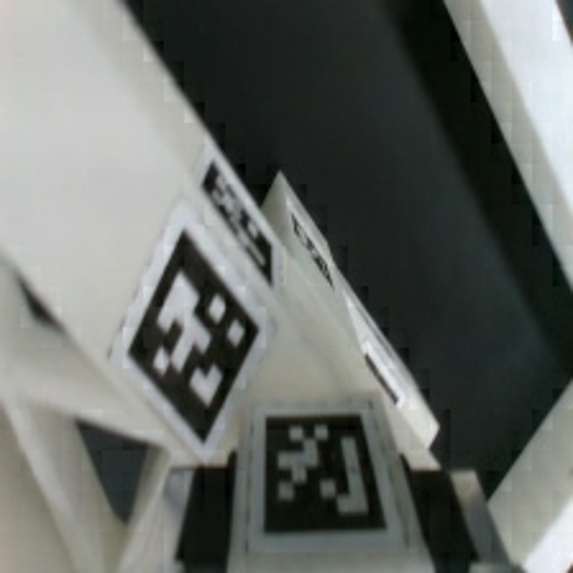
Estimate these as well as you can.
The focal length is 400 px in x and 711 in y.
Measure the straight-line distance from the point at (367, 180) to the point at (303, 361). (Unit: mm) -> 97 mm
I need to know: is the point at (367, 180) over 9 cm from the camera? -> yes
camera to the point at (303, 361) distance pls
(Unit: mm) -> 98 mm
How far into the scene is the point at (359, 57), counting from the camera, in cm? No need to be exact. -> 17 cm
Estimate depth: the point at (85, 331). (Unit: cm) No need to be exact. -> 9 cm
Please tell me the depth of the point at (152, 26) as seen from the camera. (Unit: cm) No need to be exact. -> 16 cm
